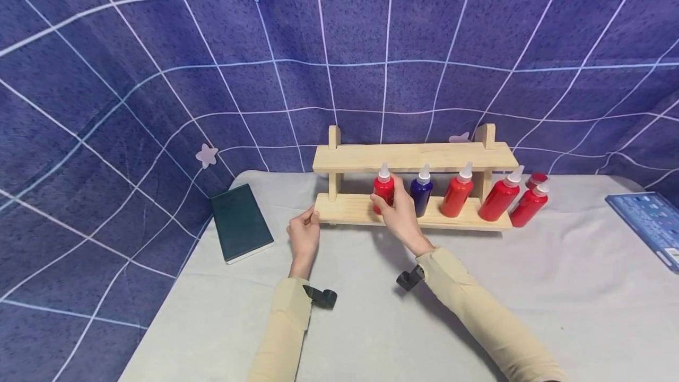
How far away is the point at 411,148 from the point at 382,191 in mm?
141

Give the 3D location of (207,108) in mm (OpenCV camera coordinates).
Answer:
(-300, -198, 548)

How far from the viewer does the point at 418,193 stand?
455 mm

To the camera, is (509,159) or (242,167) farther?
(242,167)

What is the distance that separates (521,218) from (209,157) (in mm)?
715

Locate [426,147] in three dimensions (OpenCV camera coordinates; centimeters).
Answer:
(16.7, -9.9, 52.6)

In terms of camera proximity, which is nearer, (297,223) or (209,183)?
(297,223)

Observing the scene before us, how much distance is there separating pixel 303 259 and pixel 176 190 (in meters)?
0.323

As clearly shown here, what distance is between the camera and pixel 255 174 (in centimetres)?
69.8

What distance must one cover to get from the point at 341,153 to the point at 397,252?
25.4 cm

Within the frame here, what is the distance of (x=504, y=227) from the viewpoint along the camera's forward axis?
48.9cm

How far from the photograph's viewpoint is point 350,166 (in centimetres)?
51.9

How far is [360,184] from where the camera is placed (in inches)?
25.12

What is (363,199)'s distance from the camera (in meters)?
0.554

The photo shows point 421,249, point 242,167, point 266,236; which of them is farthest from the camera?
point 242,167

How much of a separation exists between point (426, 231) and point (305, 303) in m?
0.295

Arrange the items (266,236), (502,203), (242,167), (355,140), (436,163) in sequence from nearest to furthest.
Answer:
1. (502,203)
2. (436,163)
3. (266,236)
4. (355,140)
5. (242,167)

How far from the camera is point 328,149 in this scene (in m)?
0.548

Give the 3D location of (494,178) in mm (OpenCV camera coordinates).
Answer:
(303, -29, 517)

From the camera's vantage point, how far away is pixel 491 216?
18.99 inches

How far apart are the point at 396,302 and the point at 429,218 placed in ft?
0.609

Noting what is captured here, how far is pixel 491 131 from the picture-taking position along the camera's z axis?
505 mm
